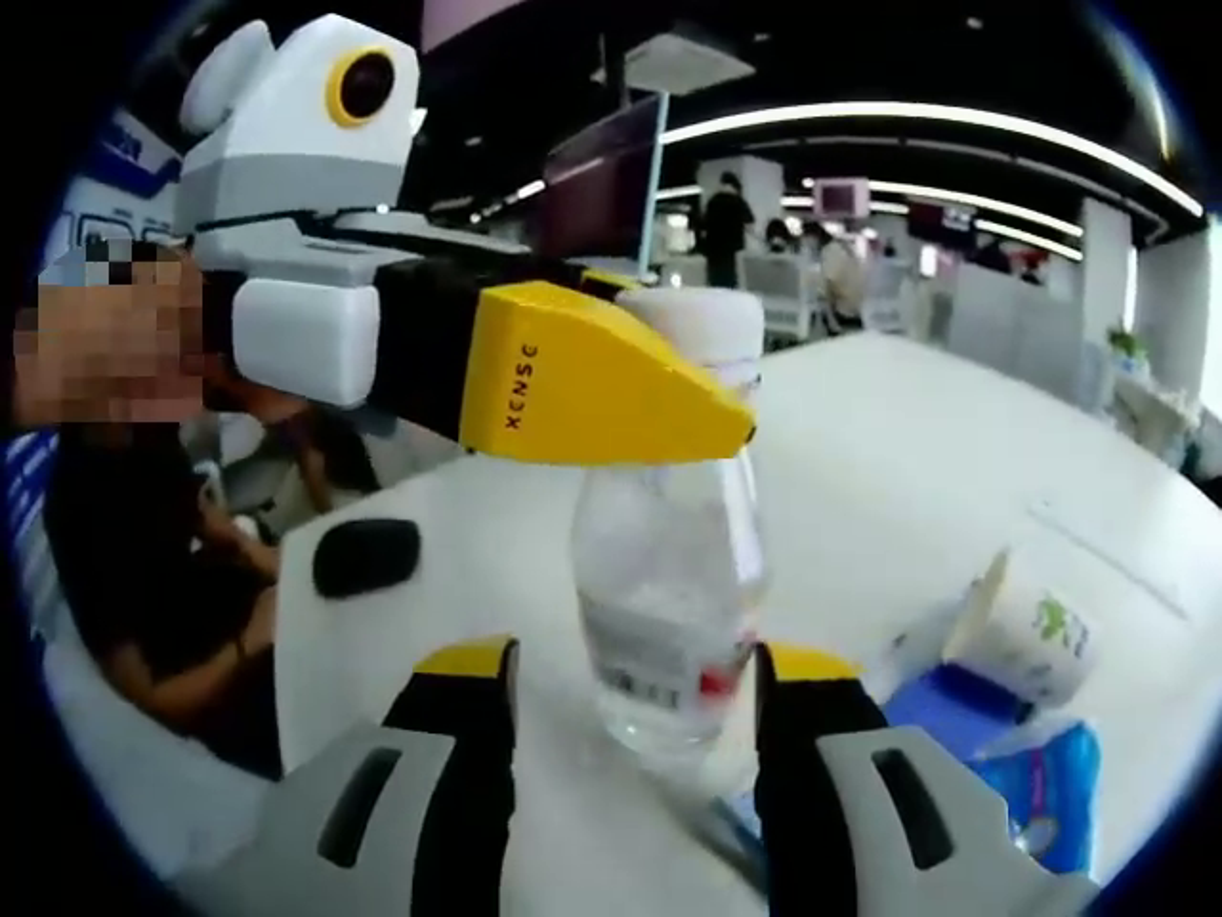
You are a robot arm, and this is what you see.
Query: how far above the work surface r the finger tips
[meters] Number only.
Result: 0.072
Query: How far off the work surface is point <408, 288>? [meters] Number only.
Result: 0.185
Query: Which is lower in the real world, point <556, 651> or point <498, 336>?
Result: point <556, 651>
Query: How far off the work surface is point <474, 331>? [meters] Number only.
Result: 0.176
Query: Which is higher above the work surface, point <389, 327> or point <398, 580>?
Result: point <389, 327>
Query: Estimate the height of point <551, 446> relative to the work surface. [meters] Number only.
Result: 0.158
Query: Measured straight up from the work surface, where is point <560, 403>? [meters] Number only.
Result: 0.165
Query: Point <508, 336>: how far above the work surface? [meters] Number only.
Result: 0.175
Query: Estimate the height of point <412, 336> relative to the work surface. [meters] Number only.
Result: 0.177
